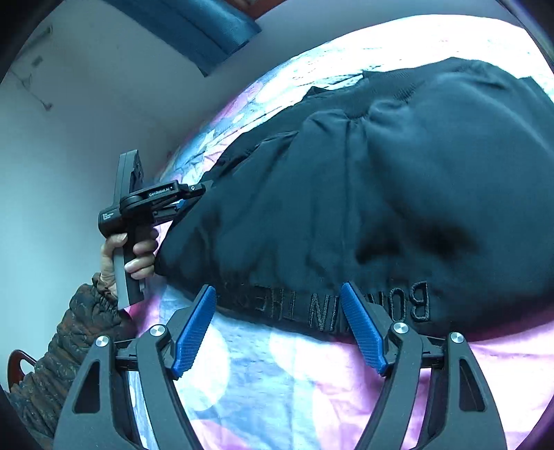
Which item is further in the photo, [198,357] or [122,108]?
[122,108]

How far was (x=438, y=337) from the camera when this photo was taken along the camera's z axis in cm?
7.2

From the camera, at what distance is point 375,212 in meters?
0.111

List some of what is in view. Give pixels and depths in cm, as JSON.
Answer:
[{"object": "embroidered lettering", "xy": [332, 305], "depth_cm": 11.2}]

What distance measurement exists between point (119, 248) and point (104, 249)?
0.093 ft

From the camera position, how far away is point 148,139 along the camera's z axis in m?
0.974

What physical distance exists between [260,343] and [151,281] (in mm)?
255

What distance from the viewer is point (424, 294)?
0.082 metres

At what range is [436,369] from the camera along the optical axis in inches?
2.11

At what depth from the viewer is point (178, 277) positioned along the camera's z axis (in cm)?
21.5

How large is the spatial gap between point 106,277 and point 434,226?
33.4cm

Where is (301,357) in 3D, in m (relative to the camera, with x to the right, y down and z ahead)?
(0.013, 0.072, 0.111)

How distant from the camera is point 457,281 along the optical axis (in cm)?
7.0

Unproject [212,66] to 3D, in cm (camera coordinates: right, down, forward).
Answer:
(-22.9, -56.5, 52.9)

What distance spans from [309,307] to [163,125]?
1.338 metres

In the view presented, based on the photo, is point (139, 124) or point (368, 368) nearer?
point (368, 368)

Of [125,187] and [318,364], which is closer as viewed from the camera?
[318,364]

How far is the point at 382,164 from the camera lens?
0.113 m
